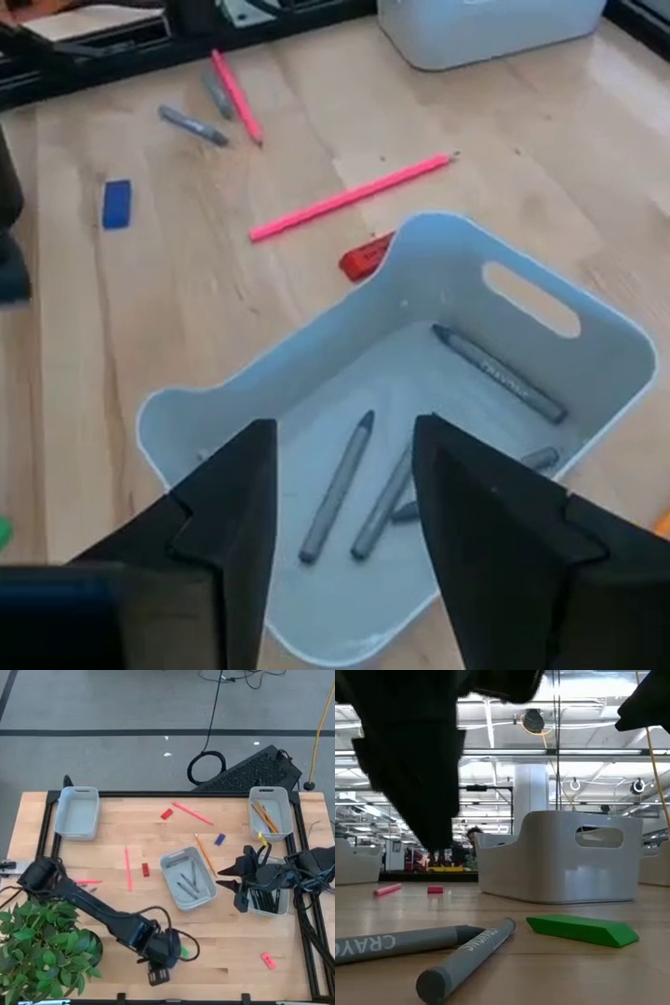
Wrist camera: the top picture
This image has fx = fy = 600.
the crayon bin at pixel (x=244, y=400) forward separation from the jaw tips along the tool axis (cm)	18
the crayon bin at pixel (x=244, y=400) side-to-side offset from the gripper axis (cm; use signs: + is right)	-3
